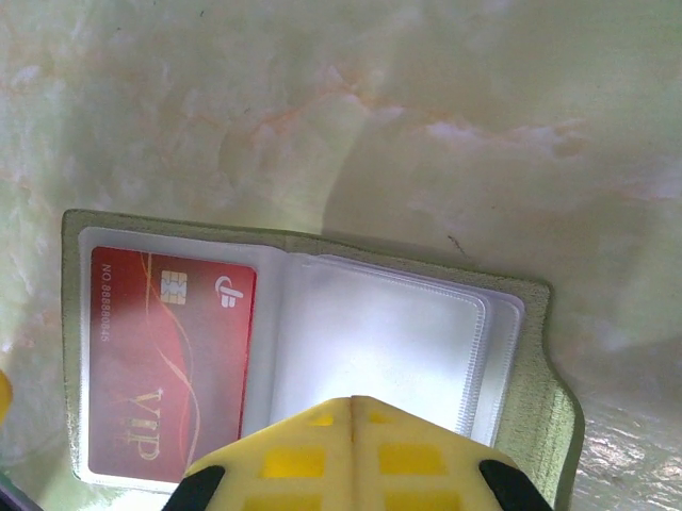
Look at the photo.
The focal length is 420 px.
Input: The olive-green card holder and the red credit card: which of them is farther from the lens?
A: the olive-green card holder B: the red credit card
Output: B
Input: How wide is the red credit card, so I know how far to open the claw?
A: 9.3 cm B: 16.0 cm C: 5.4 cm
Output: C
